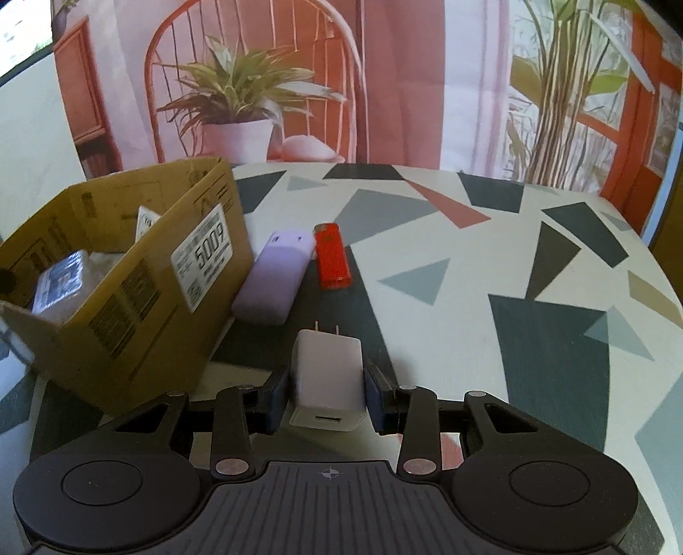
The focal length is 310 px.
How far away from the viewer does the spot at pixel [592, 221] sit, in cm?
30.8 centimeters
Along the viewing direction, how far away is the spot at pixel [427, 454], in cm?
6.1 centimeters
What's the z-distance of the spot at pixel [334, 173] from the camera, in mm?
433 millimeters
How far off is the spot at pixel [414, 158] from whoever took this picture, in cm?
44.4 centimeters
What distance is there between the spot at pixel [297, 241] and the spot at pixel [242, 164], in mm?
326 millimeters
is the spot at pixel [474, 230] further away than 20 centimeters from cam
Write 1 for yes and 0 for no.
1
